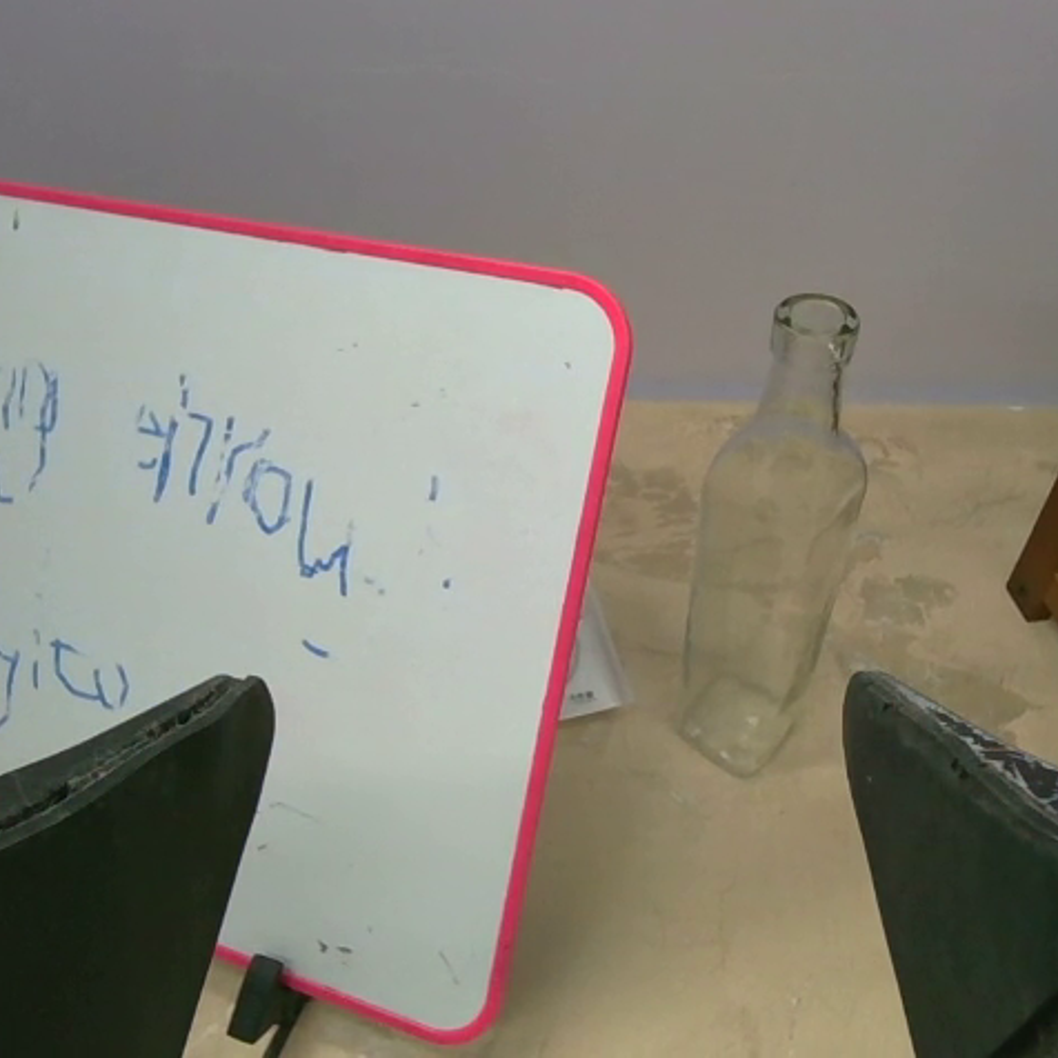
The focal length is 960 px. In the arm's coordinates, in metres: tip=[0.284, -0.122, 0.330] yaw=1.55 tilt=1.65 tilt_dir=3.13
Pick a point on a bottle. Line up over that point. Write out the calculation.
Bottle: pixel (781, 492)
Spot straight below the gripper: below the image
Error right in the image ≈ 0.079 m
Error up in the image ≈ 0.189 m
Image right, in the arm's axes = (cos(yaw), sin(yaw)) = (cos(1.55), sin(1.55)) = (0.021, 1.000)
Image up, in the arm's axes = (-sin(yaw), cos(yaw)) = (-1.000, 0.021)
Move = error right * image right + error up * image up = 0.079 * (0.021, 1.000) + 0.189 * (-1.000, 0.021) = (-0.187, 0.083) m
New position = tip + move = (0.284, -0.122) + (-0.187, 0.083) = (0.097, -0.039) m
Length of the move = sqrt((-0.187)^2 + 0.083^2) = 0.205 m
Lined up before the move (within 0.02 m)? 0.205 >= 0.02, so no
